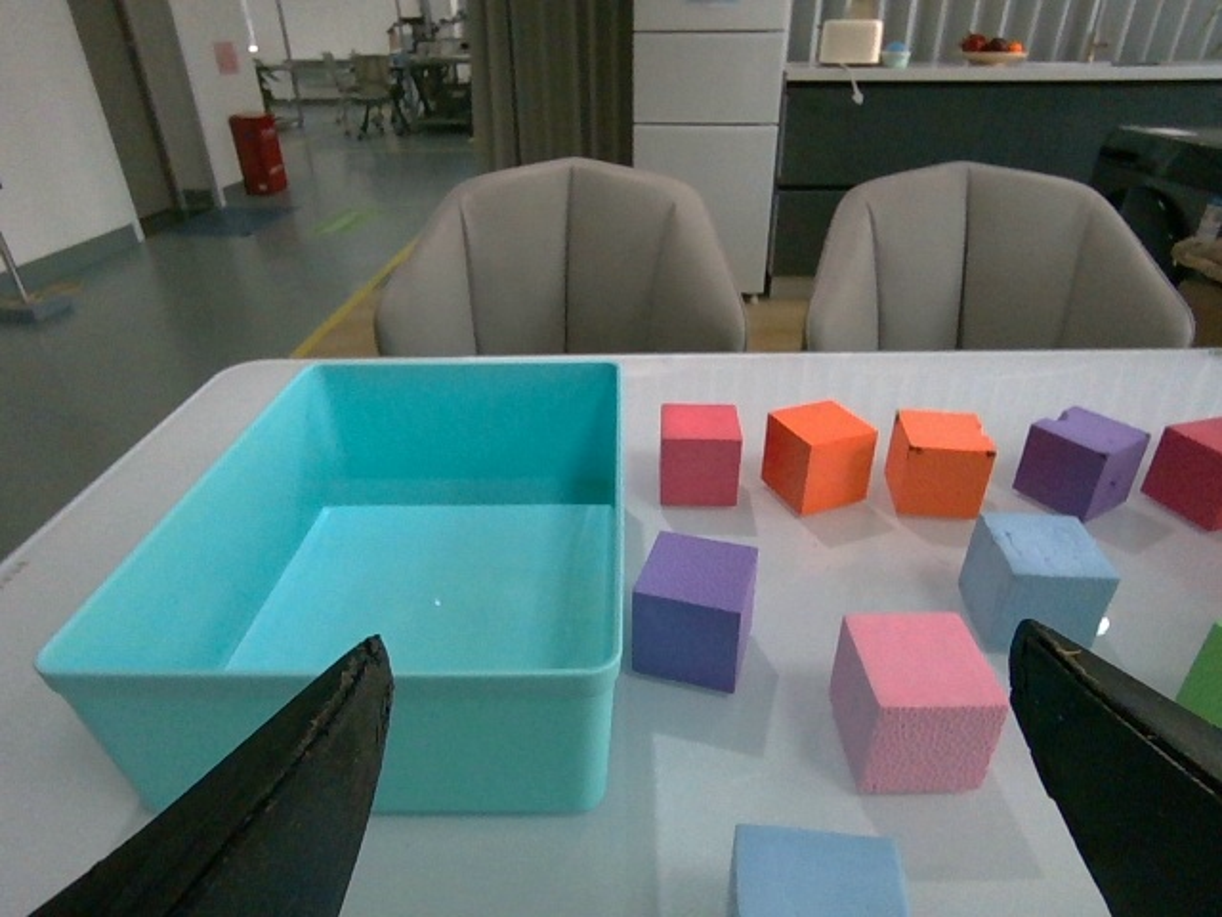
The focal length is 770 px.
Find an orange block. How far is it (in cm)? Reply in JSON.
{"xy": [816, 444], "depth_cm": 53.9}
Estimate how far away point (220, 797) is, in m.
0.071
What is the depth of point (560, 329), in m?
1.016
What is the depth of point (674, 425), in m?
0.561
